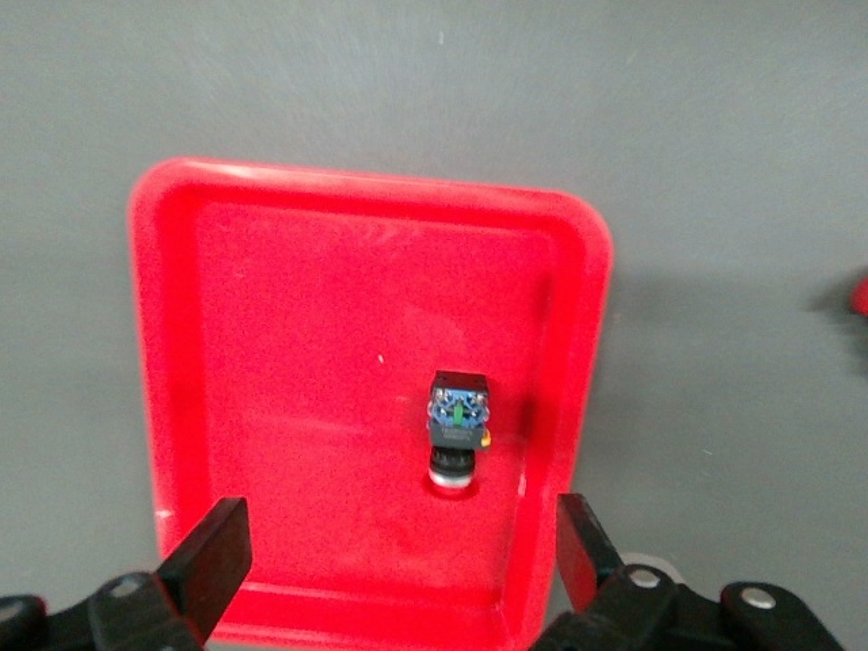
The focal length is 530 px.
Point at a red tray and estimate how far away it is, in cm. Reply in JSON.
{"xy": [271, 341], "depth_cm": 33.4}
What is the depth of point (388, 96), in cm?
29.1
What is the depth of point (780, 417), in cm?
34.1
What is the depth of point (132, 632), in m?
0.088
